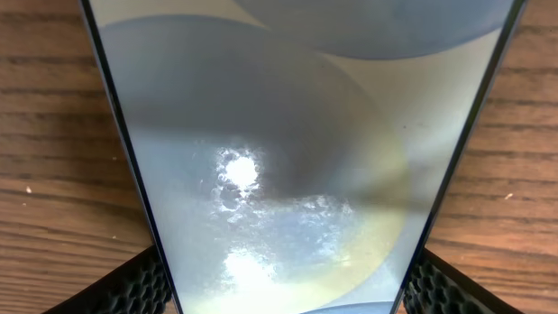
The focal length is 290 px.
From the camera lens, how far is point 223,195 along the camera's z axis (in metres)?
0.07

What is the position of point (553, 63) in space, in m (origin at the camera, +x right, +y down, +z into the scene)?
(0.059, -0.020, 0.062)

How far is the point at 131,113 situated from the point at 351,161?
0.166 ft

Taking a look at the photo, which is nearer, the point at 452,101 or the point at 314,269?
the point at 452,101

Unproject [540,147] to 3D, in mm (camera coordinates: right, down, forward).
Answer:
(67, -2, 74)

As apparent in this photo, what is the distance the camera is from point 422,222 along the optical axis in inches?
3.11

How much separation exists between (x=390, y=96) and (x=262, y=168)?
0.03 metres

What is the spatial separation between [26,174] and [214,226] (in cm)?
5.3

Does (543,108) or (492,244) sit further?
(492,244)

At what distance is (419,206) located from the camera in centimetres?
7.6

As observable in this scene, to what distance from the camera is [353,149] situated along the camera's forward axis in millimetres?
67

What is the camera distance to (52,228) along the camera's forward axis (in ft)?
0.29

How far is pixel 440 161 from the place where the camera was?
0.226ft

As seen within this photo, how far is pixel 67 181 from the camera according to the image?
0.262 ft

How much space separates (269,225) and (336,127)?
0.03m

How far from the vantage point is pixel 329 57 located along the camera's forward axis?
5.7 centimetres

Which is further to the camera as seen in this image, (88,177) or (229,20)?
(88,177)

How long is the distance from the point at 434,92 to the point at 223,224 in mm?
60

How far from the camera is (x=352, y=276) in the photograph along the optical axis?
91 mm

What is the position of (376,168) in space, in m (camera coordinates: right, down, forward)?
(0.023, 0.003, 0.070)

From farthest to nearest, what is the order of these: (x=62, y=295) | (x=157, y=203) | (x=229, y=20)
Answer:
1. (x=62, y=295)
2. (x=157, y=203)
3. (x=229, y=20)

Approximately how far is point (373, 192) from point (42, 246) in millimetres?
105

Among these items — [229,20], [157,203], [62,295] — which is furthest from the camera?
[62,295]
